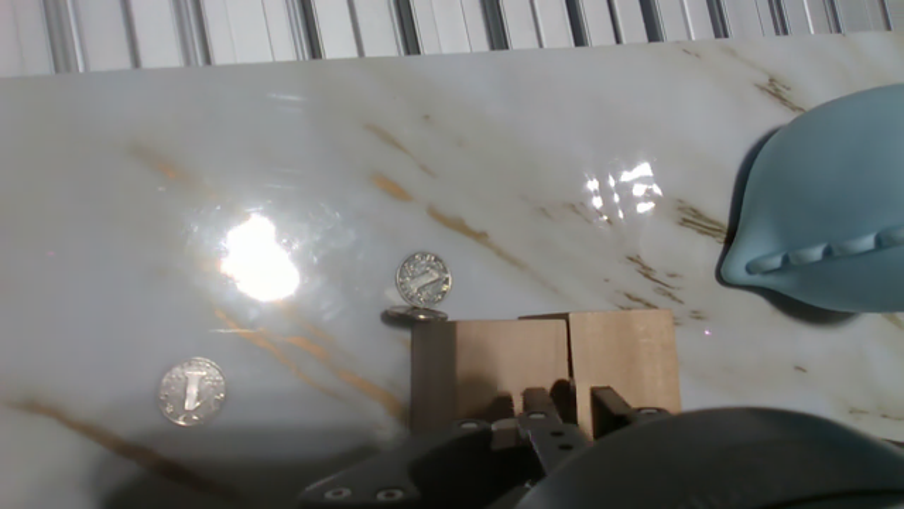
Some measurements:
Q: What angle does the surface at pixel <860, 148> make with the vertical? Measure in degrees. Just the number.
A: 17
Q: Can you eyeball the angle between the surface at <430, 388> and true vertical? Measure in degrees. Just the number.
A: 3
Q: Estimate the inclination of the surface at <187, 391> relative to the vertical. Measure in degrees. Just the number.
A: 90
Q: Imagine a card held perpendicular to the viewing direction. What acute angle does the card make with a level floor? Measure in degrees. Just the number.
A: 21
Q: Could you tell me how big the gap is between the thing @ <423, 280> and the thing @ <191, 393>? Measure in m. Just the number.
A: 0.077
